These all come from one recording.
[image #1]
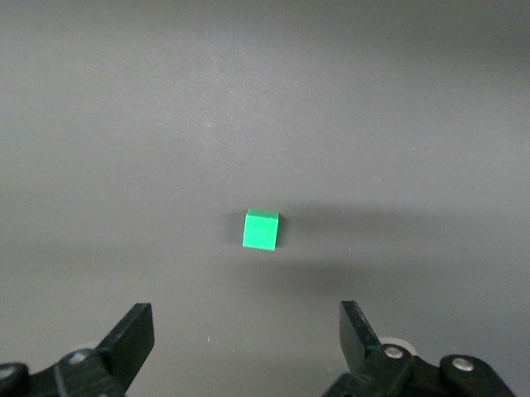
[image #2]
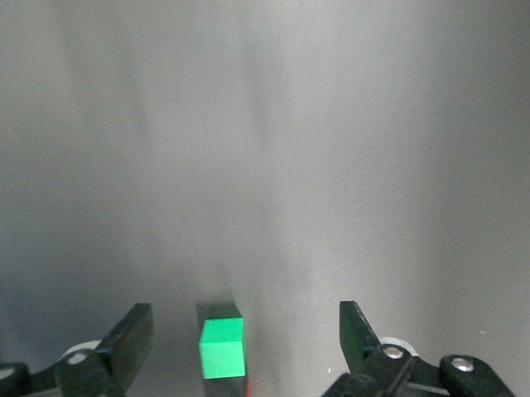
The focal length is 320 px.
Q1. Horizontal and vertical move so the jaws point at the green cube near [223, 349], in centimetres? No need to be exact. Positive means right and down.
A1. -3, 6

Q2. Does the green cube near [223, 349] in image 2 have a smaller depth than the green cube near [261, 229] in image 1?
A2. yep

